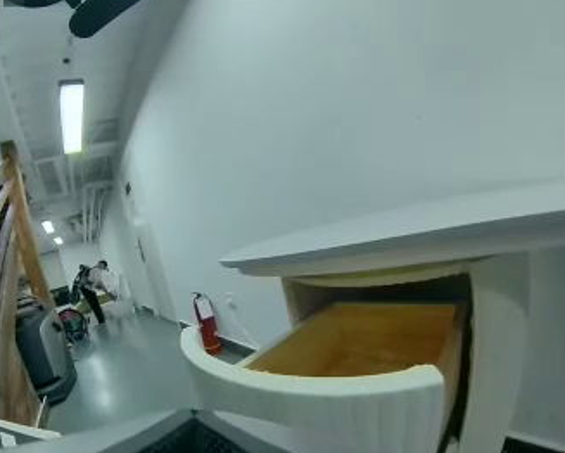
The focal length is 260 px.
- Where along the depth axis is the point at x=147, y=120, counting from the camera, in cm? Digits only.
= 207.9
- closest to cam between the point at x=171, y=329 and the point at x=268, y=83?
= point at x=268, y=83
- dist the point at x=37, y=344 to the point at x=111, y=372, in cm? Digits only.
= 72.7
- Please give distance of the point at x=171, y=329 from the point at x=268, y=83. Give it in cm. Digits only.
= 266.0
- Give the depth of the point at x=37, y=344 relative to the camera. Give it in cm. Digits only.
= 107.9
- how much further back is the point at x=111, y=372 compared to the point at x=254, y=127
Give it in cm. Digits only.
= 41.2
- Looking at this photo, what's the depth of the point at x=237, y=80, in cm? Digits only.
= 119.9
